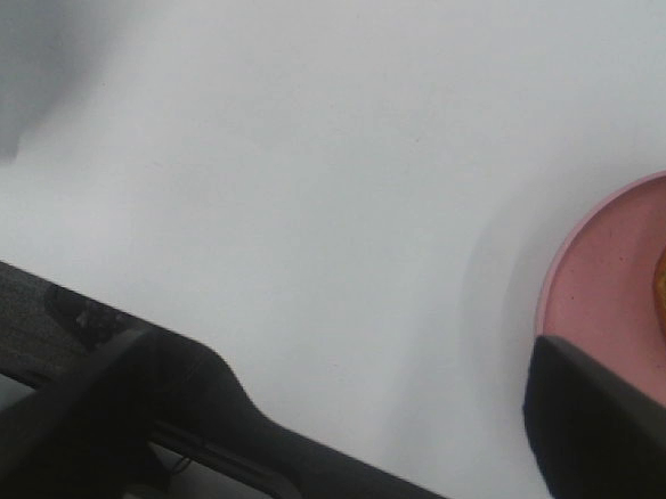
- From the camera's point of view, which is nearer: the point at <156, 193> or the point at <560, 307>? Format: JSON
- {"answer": "point at <560, 307>"}
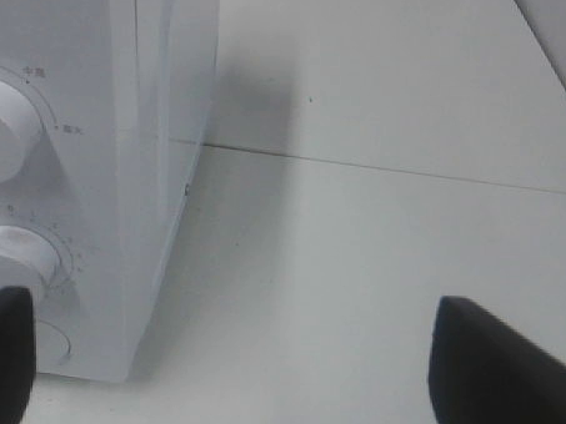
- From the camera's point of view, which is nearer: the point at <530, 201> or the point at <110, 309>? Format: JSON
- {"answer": "point at <110, 309>"}
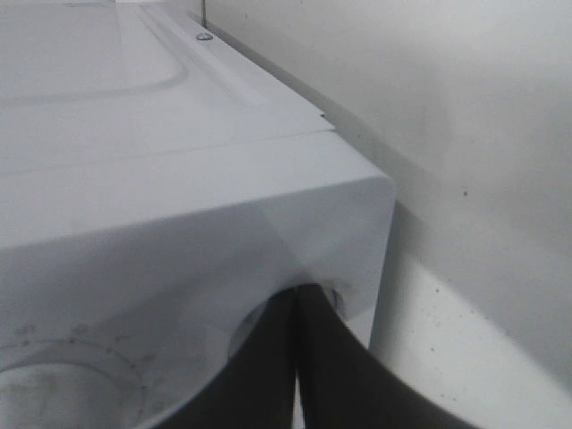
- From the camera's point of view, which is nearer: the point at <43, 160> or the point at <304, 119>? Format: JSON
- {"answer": "point at <43, 160>"}
